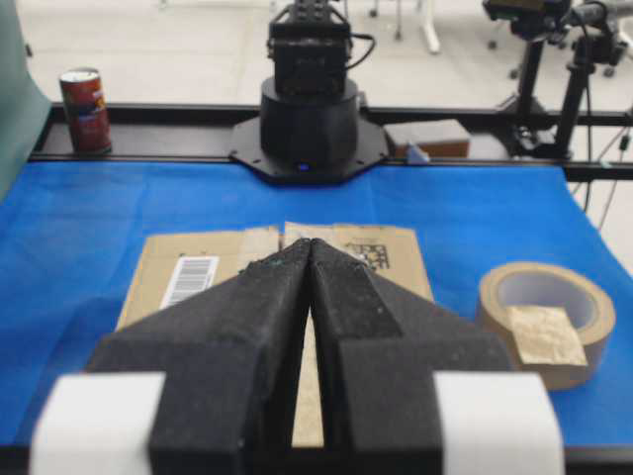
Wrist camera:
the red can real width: 5.3 cm
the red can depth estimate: 82.5 cm
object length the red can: 11.3 cm
